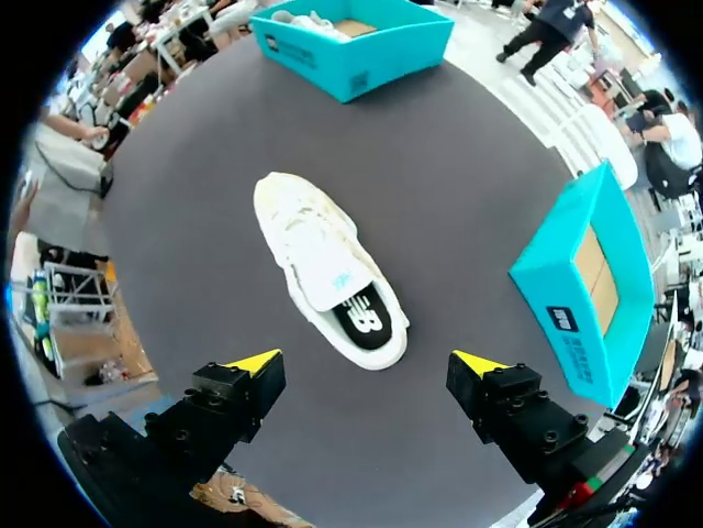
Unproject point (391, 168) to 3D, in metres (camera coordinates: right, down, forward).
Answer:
(0.038, -0.159, 0.338)

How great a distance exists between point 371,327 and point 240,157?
35.9cm

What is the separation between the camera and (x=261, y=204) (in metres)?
0.260

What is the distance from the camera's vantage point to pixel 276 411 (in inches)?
11.75

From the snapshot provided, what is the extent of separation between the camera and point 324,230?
0.238 m

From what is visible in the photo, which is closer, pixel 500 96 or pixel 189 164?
pixel 189 164

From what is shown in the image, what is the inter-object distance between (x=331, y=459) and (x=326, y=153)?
1.672 ft

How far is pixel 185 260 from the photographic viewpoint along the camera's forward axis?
1.026ft

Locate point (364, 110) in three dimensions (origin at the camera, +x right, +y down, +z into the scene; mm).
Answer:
(-6, -289, 346)

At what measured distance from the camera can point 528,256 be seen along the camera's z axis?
0.300 m

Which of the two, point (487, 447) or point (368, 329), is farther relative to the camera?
point (487, 447)

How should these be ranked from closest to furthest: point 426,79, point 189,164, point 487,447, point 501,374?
point 501,374 < point 487,447 < point 189,164 < point 426,79

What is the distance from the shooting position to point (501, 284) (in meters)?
0.329

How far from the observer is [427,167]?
0.340 meters

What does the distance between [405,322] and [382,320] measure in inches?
1.93

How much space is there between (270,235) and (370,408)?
11.01 inches

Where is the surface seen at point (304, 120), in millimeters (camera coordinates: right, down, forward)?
(-112, -269, 341)

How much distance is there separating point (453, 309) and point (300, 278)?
0.222m

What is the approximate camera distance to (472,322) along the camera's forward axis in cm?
32.2

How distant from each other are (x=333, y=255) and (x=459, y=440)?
0.377 meters

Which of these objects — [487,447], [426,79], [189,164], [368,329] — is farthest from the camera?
[426,79]

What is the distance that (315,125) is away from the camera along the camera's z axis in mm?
340

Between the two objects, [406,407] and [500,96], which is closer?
[406,407]
